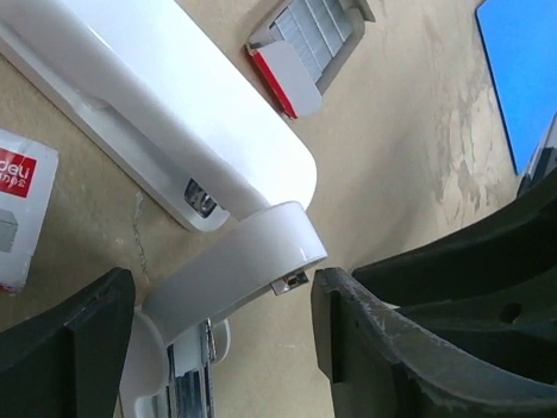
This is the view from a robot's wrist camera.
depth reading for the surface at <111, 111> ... 14.8 cm.
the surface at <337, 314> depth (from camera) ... 12.4 cm.
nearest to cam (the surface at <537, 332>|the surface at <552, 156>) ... The surface at <537, 332>.
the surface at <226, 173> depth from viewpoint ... 13.8 cm.
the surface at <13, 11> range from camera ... 11.2 cm.
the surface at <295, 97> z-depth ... 20.3 cm.
